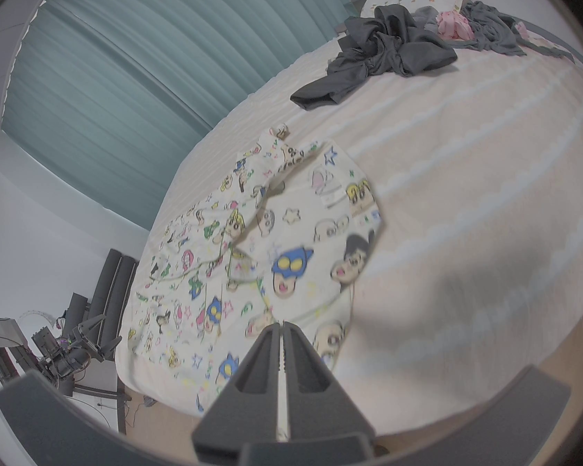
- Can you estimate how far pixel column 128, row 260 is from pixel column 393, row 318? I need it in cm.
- around 249.3 cm
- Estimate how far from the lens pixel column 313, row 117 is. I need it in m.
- around 0.333 m
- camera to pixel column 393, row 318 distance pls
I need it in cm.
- around 12.4 cm
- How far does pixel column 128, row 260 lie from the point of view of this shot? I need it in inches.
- around 63.4 in
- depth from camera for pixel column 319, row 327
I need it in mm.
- around 152 mm
